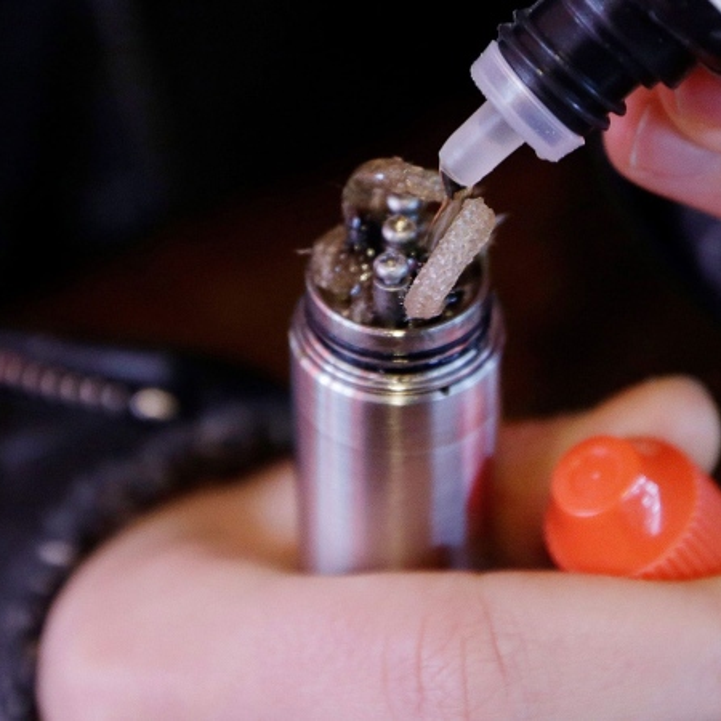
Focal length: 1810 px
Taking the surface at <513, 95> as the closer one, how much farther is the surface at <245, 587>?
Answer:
32 mm
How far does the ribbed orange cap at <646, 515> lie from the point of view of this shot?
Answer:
202 mm
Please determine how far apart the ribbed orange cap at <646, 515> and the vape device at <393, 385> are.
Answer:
35 mm
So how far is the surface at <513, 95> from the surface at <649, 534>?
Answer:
53 mm
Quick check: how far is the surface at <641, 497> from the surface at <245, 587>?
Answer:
50 mm
